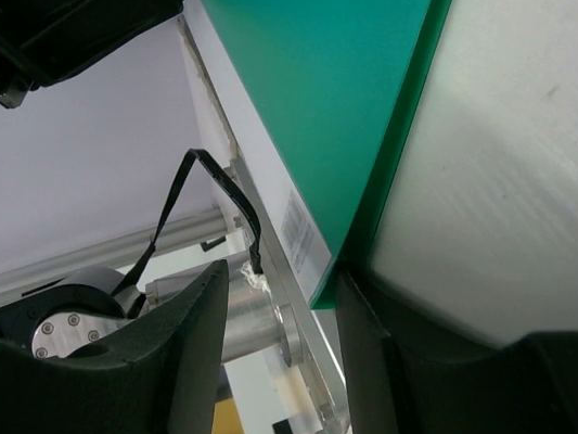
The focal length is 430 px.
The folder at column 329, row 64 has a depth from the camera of 10.5 cm.
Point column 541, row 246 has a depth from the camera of 6.3 cm.
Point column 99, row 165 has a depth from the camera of 51.5 cm.
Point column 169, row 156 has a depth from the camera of 54.6 cm.
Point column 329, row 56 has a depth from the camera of 10.4 cm.
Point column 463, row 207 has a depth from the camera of 7.7 cm.
